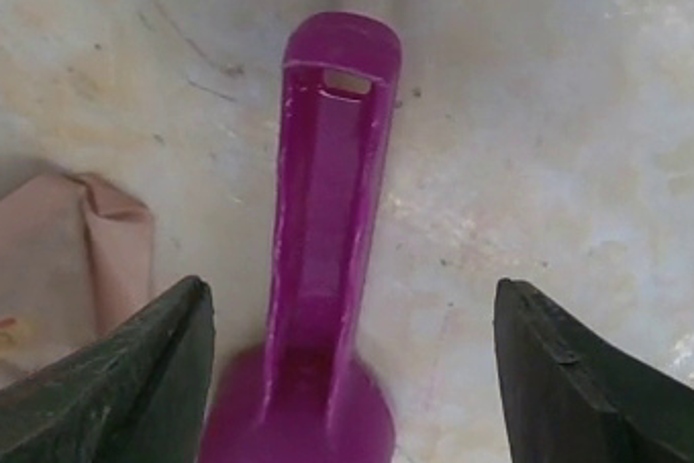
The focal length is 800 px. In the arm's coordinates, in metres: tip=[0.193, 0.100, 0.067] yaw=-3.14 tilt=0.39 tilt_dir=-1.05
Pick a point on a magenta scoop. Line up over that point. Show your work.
Magenta scoop: pixel (294, 451)
Going straight down, the gripper lands at: (408, 148)
Offset right in the picture ≈ -0.023 m
Offset up in the picture ≈ -0.080 m
Picture right, in the arm's axes = (cos(yaw), sin(yaw)) = (cos(-3.14), sin(-3.14)) = (-1.000, -0.002)
Picture up, in the arm's axes = (-sin(yaw), cos(yaw)) = (0.002, -1.000)
Move = offset right · picture right + offset up · picture up = -0.023 · (-1.000, -0.002) + (-0.080) · (0.002, -1.000) = (0.023, 0.080) m
Target = tip + move = (0.193, 0.100) + (0.023, 0.080) = (0.216, 0.180) m
Distance to move = √(0.023² + 0.080²) = 0.083 m
Already lined up (within 0.02 m)? 0.083 ≥ 0.02, so no
